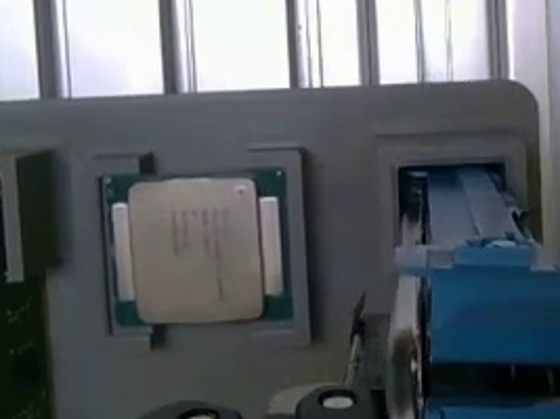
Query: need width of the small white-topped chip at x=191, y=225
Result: 0.037 meters.
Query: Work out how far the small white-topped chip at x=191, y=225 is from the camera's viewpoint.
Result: 0.235 meters.
